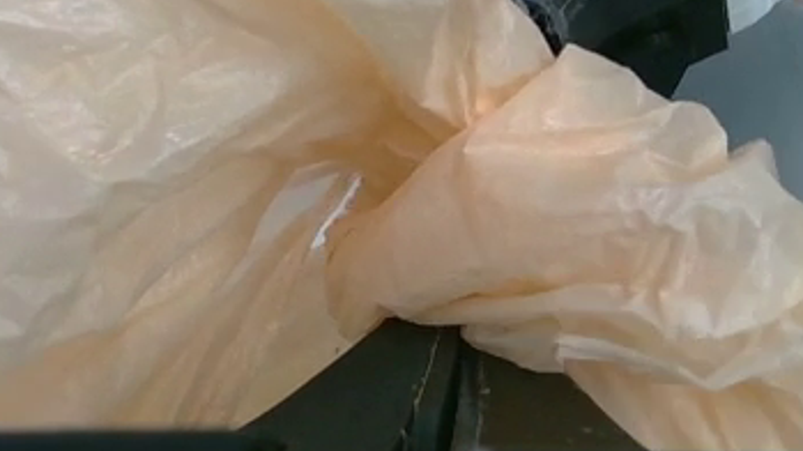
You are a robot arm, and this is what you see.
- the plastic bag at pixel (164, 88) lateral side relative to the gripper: Left
